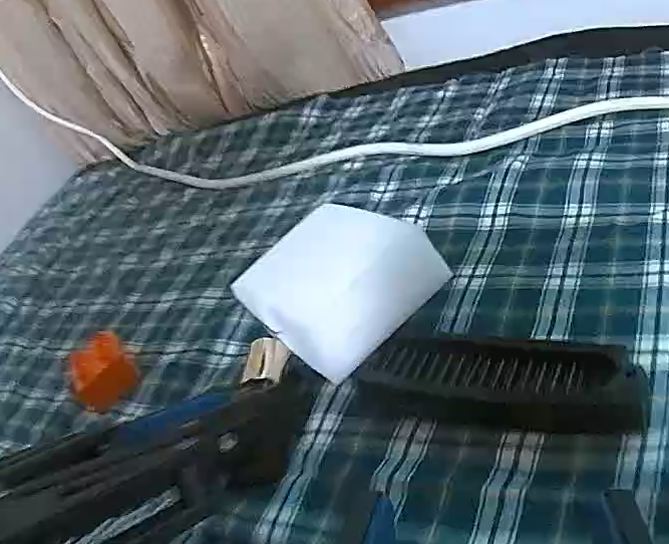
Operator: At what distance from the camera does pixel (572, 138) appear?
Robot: 30.2 cm.
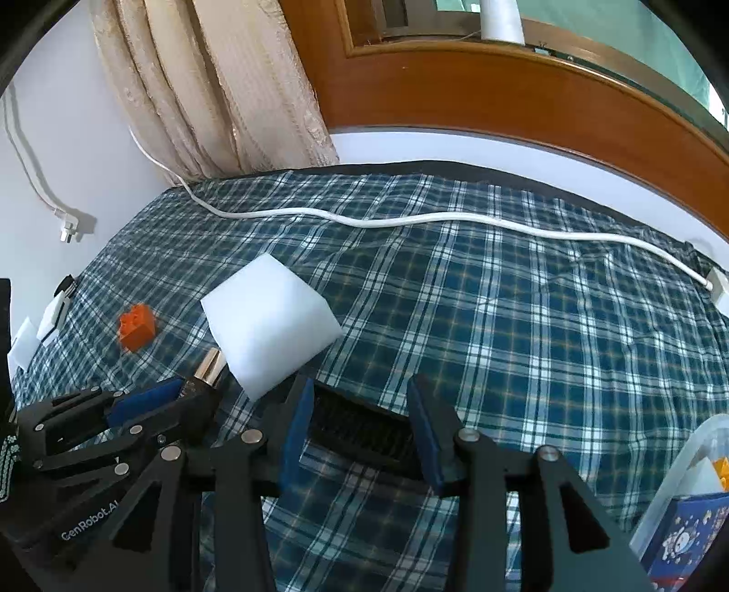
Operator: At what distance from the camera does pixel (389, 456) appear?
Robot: 10.9 cm.
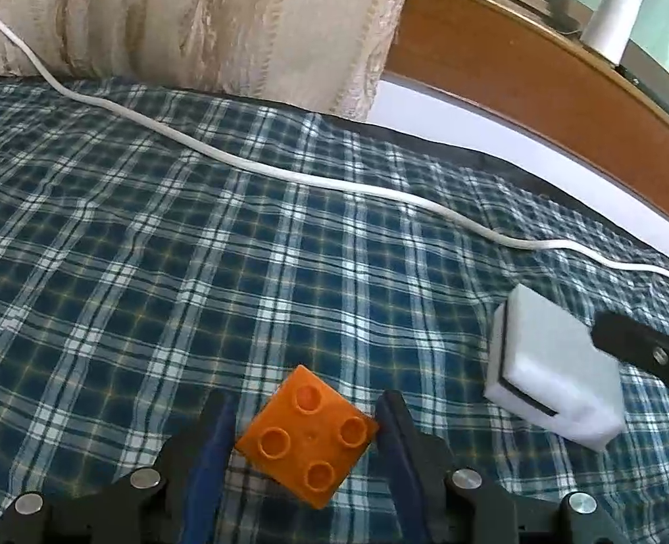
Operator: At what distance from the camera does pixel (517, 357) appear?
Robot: 16.4 cm.
